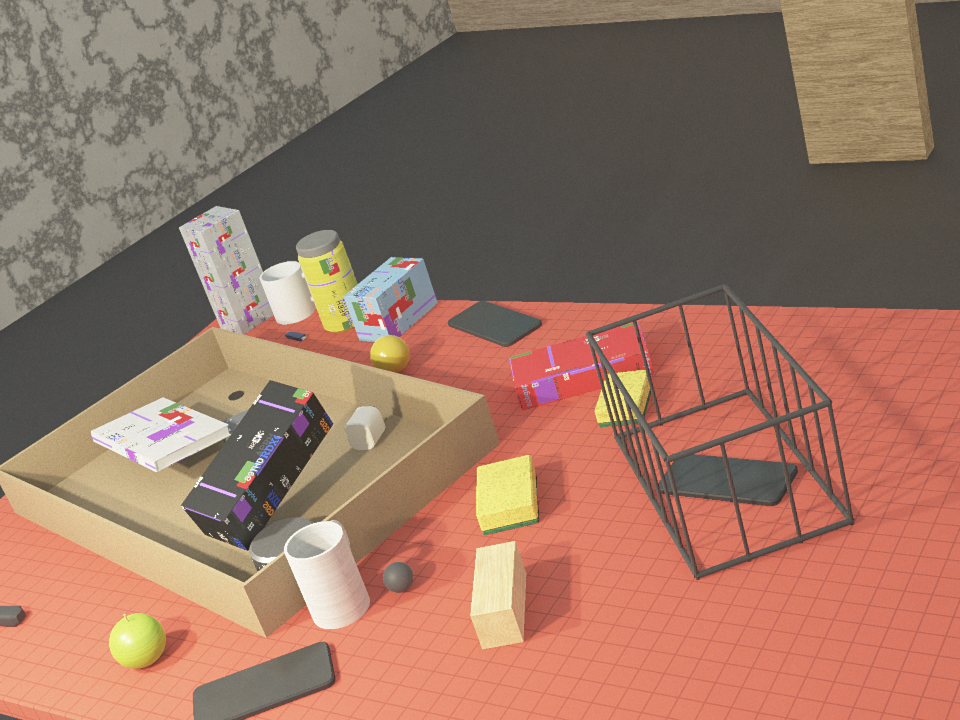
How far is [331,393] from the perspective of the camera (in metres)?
2.041

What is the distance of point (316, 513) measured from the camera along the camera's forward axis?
5.869ft

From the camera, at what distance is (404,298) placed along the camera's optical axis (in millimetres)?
2163

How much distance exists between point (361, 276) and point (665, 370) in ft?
7.258

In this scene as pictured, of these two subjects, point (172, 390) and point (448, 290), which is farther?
point (448, 290)

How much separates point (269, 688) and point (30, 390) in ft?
8.691

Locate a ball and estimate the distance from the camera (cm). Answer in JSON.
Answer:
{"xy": [390, 353], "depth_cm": 202.7}

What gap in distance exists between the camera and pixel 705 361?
1.851 m

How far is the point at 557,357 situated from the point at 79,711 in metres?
0.744

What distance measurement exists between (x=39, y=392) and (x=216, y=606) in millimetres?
2435

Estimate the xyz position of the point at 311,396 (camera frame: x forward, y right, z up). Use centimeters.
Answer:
(175.5, -20.8, -4.5)

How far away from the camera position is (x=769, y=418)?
1684 millimetres

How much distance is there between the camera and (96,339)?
4121 millimetres

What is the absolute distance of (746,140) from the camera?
405.8cm

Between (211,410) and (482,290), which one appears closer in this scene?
(211,410)

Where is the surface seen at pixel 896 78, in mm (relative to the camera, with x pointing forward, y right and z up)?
(3543, 1036, 700)

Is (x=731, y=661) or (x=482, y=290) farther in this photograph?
(x=482, y=290)

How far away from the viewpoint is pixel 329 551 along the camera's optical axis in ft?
5.037
